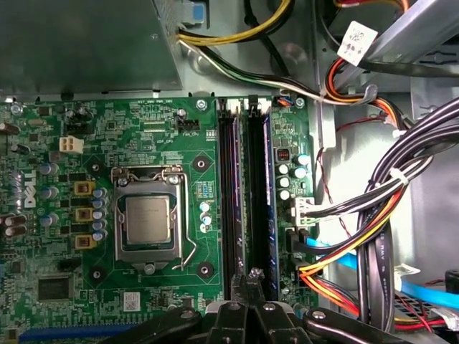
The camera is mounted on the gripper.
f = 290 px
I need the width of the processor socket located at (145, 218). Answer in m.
Around 0.030 m

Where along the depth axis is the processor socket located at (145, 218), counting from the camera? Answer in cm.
Around 19.5 cm

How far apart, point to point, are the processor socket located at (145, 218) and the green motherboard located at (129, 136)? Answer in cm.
Around 6.0 cm

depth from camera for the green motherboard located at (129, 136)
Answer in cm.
Around 20.4 cm

